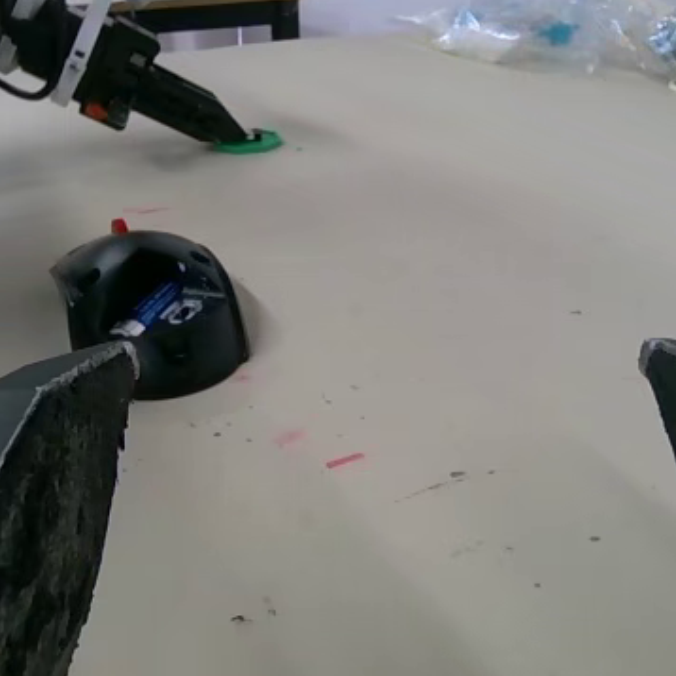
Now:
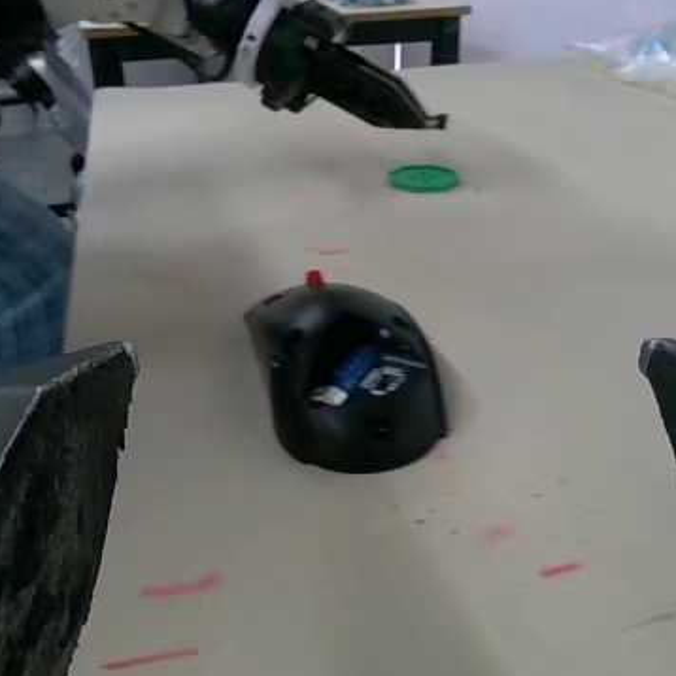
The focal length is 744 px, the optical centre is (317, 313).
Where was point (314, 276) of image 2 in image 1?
[118, 224]
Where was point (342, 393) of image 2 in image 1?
[141, 325]
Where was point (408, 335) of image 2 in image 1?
[207, 268]
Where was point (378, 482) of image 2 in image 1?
[179, 405]
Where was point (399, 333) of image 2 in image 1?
[197, 266]
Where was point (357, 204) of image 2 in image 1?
[177, 167]
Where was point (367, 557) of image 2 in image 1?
[163, 471]
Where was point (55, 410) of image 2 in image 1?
on the gripper
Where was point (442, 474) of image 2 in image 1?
[242, 394]
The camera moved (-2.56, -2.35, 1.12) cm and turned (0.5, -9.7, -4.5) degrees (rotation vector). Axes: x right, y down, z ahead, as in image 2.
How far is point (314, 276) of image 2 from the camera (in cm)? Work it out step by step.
Match in image 1: (118, 224)
Lens distortion: small
With the camera's turn undone = (118, 224) rotated by (-0.5, 9.7, 4.5) degrees = (255, 223)
Parallax in x = 255 − 314 = -59 px
Pixels from centre = 255 − 317 = -62 px
Depth = (focal length × move right − pixels from centre × move ahead) ÷ parallax = (744 × (-2.56) − (-62) × 1.12) ÷ (-59) = (-1904.64 − (-69.44)) ÷ (-59) = -1835.2 ÷ (-59) = 31.1 cm
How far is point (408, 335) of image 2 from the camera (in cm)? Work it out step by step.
Match in image 1: (207, 268)
Lens distortion: small
With the camera's turn undone = (207, 268) rotated by (-0.5, 9.7, 4.5) degrees = (337, 271)
Parallax in x = 337 − 408 = -71 px
Pixels from centre = 337 − 317 = 20 px
Depth = (focal length × move right − pixels from centre × move ahead) ÷ parallax = (744 × (-2.56) − 20 × 1.12) ÷ (-71) = (-1904.64 − 22.4) ÷ (-71) = -1927.04 ÷ (-71) = 27.1 cm
